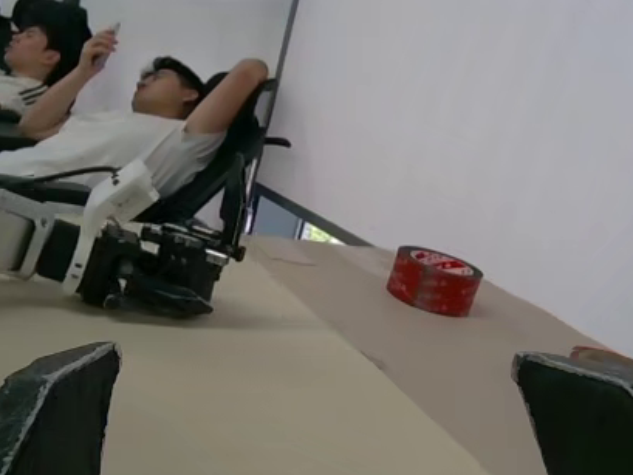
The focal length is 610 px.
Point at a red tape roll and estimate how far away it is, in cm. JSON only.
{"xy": [435, 279], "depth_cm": 69.6}
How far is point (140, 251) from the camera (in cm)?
48.5
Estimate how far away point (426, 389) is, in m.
0.497
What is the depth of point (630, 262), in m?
0.865
